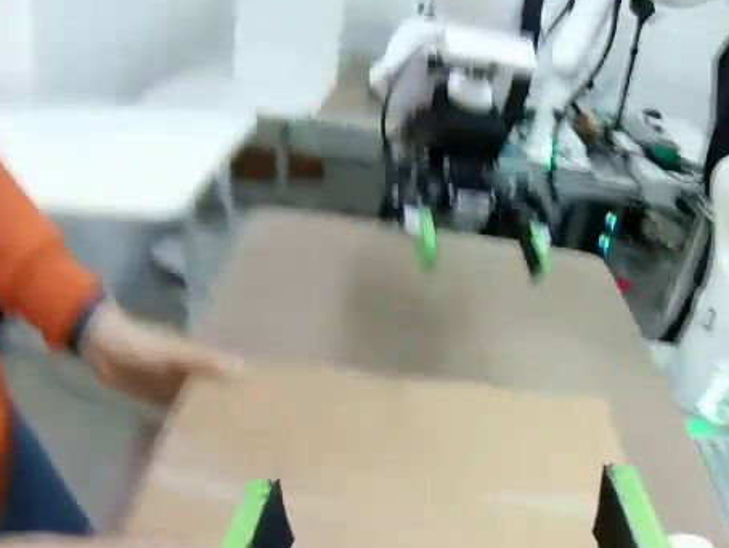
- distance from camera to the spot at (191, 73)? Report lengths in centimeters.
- 203.2 centimeters.
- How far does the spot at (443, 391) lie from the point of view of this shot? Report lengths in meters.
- 0.468 meters.
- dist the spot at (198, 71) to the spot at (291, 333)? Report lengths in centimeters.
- 171.7 centimeters.
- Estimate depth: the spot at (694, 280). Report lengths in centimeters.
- 195.5 centimeters.
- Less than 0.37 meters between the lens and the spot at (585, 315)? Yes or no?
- No.
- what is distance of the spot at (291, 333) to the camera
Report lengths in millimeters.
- 674 millimeters.
